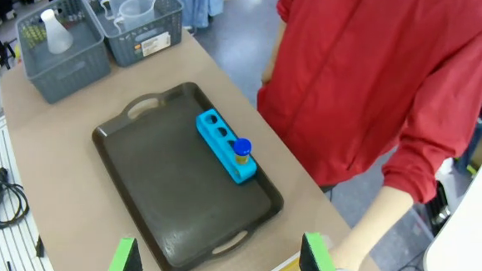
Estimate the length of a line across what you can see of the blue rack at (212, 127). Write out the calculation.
True span ≈ 17.5 cm
Edge pixels: (202, 113), (249, 178)
Span in pixels = √((249 − 202)² + (178 − 113)²) = 80 px
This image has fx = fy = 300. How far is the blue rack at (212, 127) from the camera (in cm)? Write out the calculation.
Depth = focal length × true span ÷ span in pixels = 300 × 17.5 ÷ 80 = 65.6 cm
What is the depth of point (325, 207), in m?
0.634
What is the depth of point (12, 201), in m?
0.750
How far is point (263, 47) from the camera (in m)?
2.085
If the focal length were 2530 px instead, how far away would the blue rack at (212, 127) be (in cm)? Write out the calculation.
Depth = focal length × true span ÷ span in pixels = 2530 × 17.5 ÷ 80 = 553.4 cm
